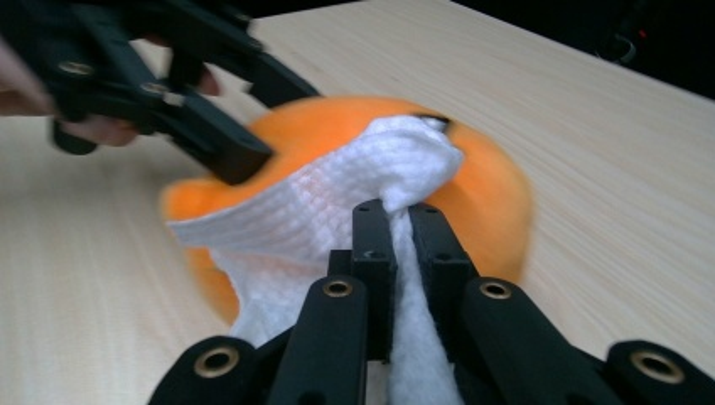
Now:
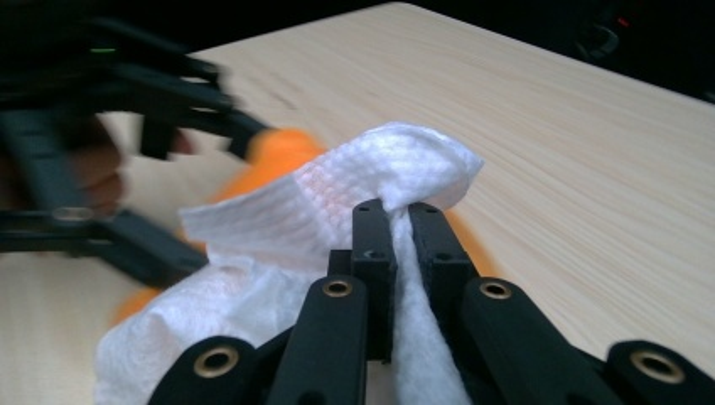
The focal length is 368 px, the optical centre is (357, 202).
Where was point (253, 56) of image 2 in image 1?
[274, 34]
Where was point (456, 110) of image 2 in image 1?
[481, 101]
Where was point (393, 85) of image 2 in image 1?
[417, 72]
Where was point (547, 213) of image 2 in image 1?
[574, 209]
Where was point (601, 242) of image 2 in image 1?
[631, 242]
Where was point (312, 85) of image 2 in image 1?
[334, 66]
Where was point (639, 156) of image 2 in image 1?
[672, 159]
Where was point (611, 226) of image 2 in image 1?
[642, 228]
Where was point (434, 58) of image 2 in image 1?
[459, 49]
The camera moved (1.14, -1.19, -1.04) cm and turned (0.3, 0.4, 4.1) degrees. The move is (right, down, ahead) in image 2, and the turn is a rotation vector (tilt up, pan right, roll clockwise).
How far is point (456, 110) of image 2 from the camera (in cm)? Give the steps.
Match in image 1: (481, 101)
Lens distortion: small
With the camera's turn undone = (481, 101) rotated by (-0.3, -0.4, -4.1) degrees = (471, 95)
Disparity in x = 471 − 456 = 15 px
Pixels from centre = 471 − 357 = 114 px
Depth = (focal length × move right − pixels from centre × move ahead) ÷ disparity = (368 × 1.14 − 114 × (-1.04)) ÷ 15 = (419.52 − (-118.56)) ÷ 15 = 538.08 ÷ 15 = 35.9 cm
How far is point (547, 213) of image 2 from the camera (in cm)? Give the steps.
Match in image 1: (574, 209)
Lens distortion: small
With the camera's turn undone = (574, 209) rotated by (-0.3, -0.4, -4.1) degrees = (571, 196)
Disparity in x = 571 − 547 = 24 px
Pixels from centre = 571 − 357 = 214 px
Depth = (focal length × move right − pixels from centre × move ahead) ÷ disparity = (368 × 1.14 − 214 × (-1.04)) ÷ 24 = (419.52 − (-222.56)) ÷ 24 = 642.08 ÷ 24 = 26.8 cm
